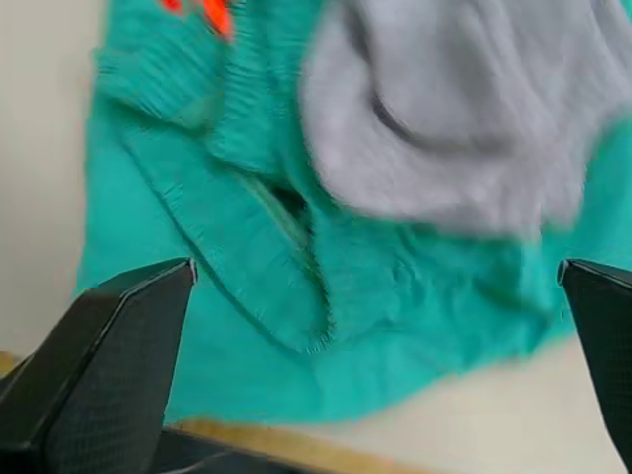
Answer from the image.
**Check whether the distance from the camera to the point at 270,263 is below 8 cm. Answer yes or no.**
No

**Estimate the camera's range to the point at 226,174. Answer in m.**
About 0.170 m from the camera.

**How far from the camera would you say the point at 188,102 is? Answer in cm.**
The camera is 16.7 cm from the point at 188,102.

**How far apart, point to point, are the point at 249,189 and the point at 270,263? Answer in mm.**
That's roughly 24 mm.

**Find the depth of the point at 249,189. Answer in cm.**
It's about 16.7 cm away.

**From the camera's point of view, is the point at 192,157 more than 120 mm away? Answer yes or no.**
Yes

